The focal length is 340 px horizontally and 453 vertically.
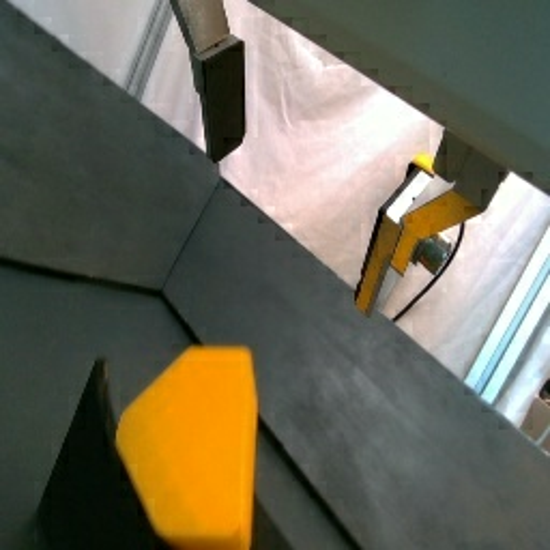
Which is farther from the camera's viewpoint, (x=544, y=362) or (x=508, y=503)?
(x=544, y=362)

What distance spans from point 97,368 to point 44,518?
0.070 m

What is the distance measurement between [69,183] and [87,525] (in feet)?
0.997

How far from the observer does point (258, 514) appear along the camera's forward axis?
22.1cm

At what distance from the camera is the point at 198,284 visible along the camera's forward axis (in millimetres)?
476

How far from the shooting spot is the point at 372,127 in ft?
1.950

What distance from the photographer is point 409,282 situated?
0.532 meters

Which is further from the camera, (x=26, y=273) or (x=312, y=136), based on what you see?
(x=312, y=136)

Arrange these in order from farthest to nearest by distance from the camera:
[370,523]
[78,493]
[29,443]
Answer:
[370,523] > [29,443] > [78,493]

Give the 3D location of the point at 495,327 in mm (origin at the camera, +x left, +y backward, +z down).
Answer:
(-301, -442, 50)

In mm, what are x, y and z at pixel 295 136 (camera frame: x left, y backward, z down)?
(-53, -669, -210)

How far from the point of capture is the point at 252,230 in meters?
0.533

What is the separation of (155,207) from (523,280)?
0.504 meters

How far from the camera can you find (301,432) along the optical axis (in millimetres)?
362

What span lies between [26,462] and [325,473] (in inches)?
10.06

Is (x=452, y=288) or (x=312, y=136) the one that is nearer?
(x=452, y=288)

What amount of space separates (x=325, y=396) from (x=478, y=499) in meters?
0.164

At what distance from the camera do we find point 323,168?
2.055ft

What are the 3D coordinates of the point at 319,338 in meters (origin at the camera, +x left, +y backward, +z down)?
(-0.064, -0.428, 0.058)

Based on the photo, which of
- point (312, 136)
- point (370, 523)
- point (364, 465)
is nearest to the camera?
point (370, 523)

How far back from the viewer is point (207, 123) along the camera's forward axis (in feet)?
0.471

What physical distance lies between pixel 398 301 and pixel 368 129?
0.236 meters

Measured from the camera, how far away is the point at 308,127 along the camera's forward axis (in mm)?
659
